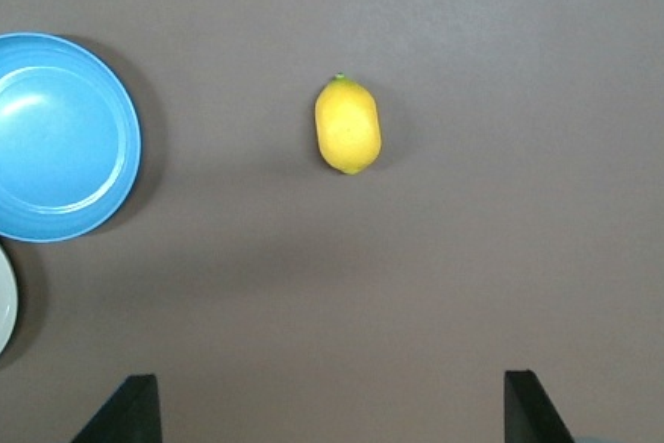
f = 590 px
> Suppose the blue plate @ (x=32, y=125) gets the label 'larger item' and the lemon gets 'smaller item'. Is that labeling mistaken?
No.
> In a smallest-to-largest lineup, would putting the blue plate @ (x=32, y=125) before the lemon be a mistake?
Yes.
